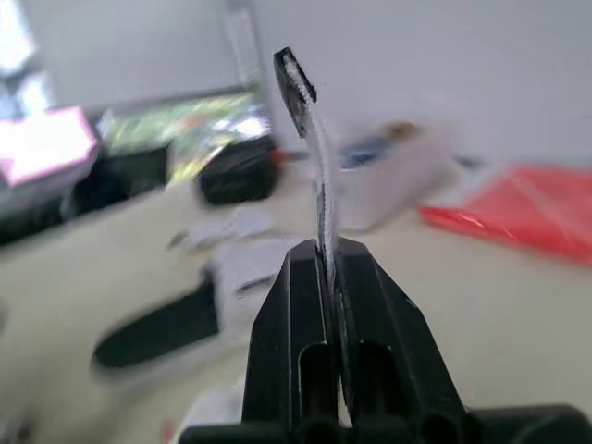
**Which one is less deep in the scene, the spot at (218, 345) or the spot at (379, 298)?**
The nearer one is the spot at (379, 298).

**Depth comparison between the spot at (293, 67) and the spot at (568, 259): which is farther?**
That would be the spot at (568, 259).

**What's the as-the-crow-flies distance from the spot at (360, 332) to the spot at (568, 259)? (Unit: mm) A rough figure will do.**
Roughly 378 millimeters.

